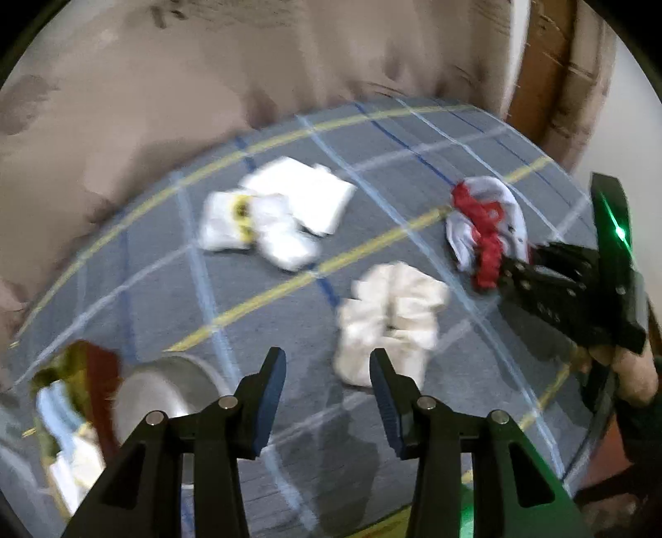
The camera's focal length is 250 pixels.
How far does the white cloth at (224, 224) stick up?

It stands 5.0 centimetres high.

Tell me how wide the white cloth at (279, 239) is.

Best guess: 4.0 centimetres.

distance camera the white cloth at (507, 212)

Close to 18.8 centimetres.

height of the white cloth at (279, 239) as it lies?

Its top is 4.7 centimetres up.

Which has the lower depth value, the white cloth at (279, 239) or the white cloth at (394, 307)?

That would be the white cloth at (394, 307).

